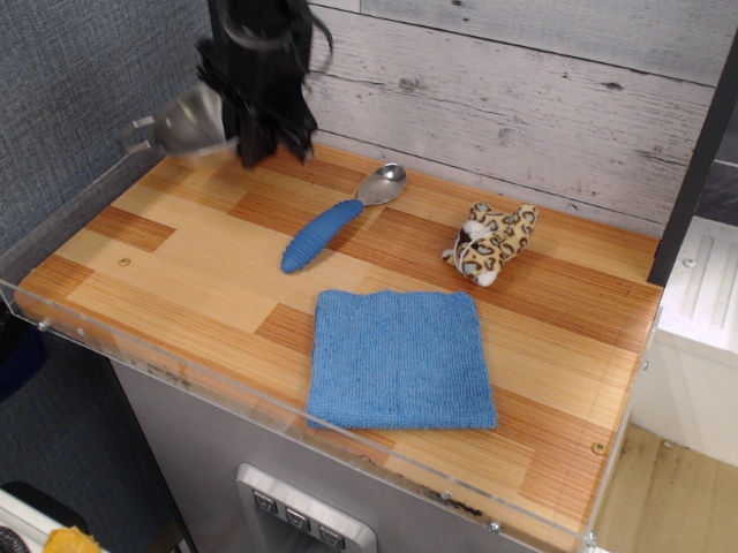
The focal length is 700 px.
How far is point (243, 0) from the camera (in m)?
0.383
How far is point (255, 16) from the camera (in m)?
0.388
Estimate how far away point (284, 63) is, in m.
0.427
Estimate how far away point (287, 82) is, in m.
0.444
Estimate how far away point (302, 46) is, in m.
0.430
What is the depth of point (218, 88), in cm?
46.8
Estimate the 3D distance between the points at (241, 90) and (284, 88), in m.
0.027
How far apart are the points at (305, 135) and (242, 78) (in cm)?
5.1
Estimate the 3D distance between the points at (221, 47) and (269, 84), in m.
0.053
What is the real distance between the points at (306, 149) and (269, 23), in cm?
8.3
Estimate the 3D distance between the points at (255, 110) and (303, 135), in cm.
4.3
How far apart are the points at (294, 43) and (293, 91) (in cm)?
3.3
